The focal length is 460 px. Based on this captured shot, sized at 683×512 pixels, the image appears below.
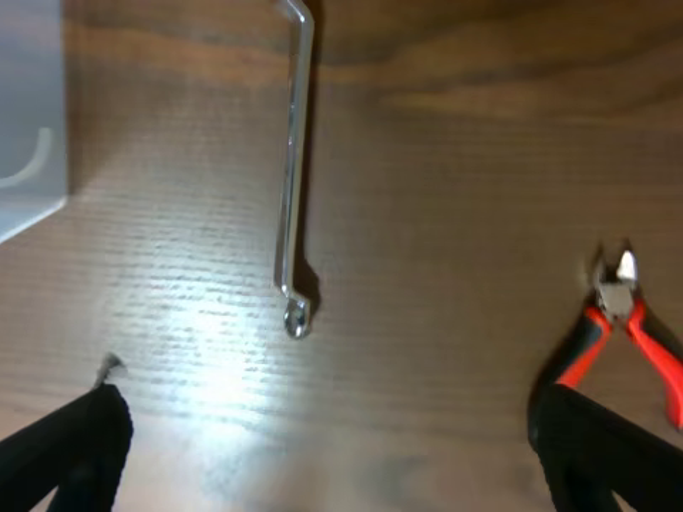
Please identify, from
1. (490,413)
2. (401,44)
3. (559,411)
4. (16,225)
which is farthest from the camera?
(490,413)

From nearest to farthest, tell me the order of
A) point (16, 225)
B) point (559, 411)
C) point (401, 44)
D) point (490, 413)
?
point (559, 411) → point (401, 44) → point (16, 225) → point (490, 413)

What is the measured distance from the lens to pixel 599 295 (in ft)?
0.707

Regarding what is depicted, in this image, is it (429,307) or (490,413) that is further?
(490,413)

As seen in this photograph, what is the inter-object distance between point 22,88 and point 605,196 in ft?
0.844

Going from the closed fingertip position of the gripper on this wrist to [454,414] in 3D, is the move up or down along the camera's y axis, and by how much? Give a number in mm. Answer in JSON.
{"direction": "down", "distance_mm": 49}

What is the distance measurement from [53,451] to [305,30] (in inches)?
6.63

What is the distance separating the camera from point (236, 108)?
194 millimetres

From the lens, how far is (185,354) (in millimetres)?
232

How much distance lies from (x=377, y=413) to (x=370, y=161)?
13.1 centimetres

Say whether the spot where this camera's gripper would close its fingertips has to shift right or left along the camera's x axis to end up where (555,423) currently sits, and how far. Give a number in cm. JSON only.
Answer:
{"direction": "right", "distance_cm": 4.4}

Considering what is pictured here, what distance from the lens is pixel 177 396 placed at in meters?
0.240

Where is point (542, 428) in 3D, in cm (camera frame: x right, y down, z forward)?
(4.1, 3.5, 9.5)

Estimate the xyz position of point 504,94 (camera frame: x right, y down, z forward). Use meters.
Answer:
(0.068, -0.067, 0.193)

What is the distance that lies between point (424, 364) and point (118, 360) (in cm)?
15.6

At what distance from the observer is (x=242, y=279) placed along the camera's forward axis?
0.219 metres

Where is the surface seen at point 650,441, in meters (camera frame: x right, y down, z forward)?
(0.046, 0.028, 0.070)

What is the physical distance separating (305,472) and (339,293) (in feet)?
0.364

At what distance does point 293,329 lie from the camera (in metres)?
0.224

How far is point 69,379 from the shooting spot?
9.31 inches

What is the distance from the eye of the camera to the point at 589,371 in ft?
0.775

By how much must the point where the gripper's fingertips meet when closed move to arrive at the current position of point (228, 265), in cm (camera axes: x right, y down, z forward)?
(-5.0, -3.0, 12.2)

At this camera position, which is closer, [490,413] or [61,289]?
[61,289]

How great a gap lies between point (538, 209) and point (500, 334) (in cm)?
6.4

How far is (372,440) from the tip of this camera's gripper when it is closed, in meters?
0.169

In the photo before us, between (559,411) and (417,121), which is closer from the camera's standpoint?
(559,411)

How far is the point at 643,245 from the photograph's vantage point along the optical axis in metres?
0.215
